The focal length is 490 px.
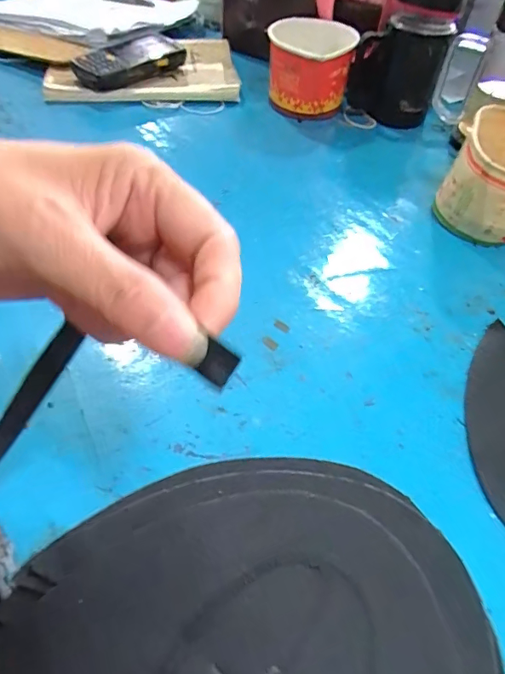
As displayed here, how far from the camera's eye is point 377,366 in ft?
1.228

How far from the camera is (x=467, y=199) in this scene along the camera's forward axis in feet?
1.529

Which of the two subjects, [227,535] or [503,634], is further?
[503,634]

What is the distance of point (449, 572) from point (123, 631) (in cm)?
14.3

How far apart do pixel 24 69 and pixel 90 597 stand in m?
0.730

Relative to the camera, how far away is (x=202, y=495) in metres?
0.231

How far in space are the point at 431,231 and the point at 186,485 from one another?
0.399 meters

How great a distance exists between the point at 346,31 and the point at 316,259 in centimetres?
39.2

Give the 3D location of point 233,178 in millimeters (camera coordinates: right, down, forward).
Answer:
(-21, -181, 556)

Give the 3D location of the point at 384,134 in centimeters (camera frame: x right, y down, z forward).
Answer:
(17.2, -26.4, 63.8)

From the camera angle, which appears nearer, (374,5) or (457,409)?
(457,409)

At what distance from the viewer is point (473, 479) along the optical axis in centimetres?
31.9

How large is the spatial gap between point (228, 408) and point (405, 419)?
0.411 feet

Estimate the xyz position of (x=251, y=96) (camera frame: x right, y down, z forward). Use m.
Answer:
(-0.001, -0.337, 0.685)

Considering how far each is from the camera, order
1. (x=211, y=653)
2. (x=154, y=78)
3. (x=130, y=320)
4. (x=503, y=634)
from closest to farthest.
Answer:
(x=130, y=320) < (x=211, y=653) < (x=503, y=634) < (x=154, y=78)

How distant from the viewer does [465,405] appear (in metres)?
0.356

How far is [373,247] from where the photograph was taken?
47.1 centimetres

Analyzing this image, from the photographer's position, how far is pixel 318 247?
0.471m

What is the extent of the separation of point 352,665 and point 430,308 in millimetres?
305

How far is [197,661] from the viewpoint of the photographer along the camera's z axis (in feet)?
0.589

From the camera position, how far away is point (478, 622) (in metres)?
0.210

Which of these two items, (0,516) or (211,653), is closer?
(211,653)

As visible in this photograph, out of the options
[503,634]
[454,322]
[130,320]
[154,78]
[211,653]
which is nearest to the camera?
[130,320]
